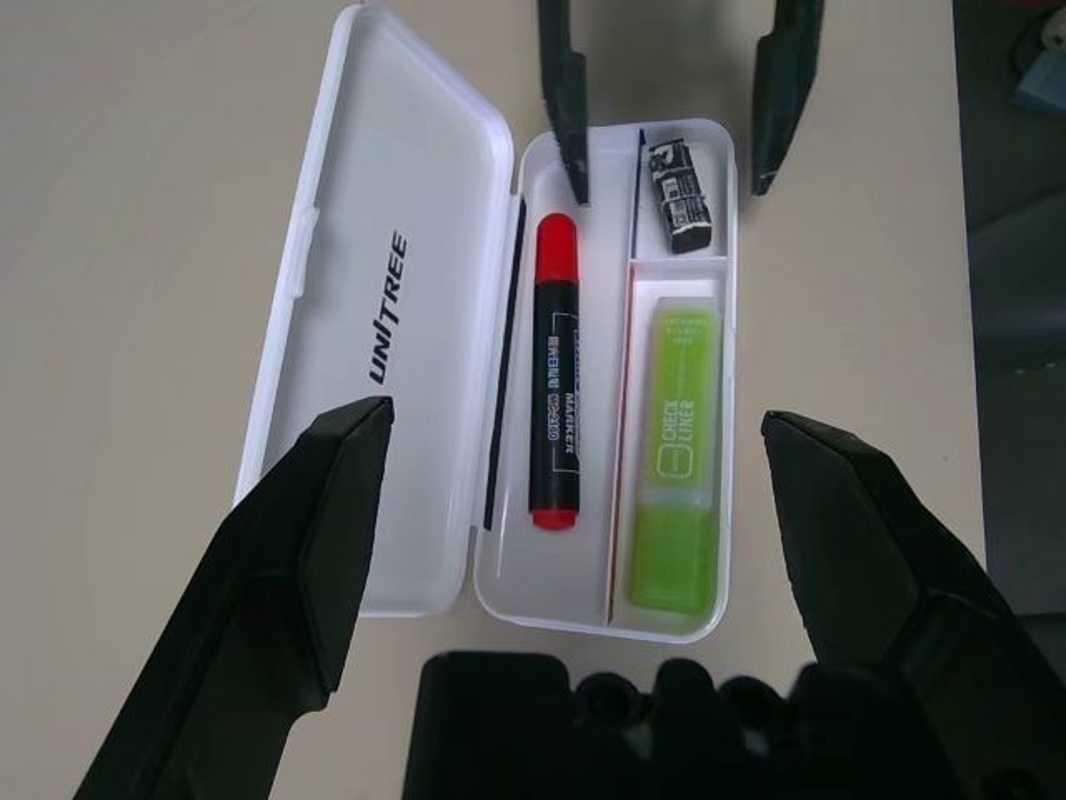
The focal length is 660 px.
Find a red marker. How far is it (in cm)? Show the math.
Location: (557, 362)
Endpoints: (553, 214), (553, 530)
Apparent span = 530 - 214 = 316 px
True span ≈ 12.5 cm
Depth = focal length · true span / apparent span = 660 · 12.5 / 316 = 26.1 cm
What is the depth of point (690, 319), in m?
0.237
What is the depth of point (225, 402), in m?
0.293
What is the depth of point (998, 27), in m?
0.990
